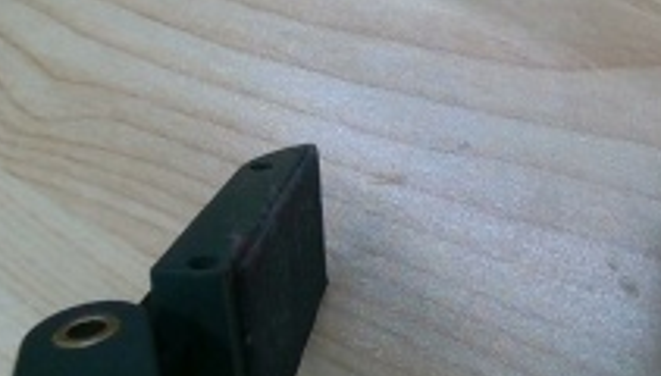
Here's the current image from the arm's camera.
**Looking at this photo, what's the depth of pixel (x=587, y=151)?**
116mm

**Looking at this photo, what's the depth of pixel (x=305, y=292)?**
89mm

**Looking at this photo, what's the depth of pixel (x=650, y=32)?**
125mm

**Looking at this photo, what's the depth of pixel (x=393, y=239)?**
115mm

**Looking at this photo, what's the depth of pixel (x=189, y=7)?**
146mm

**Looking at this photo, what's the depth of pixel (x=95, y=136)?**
135mm

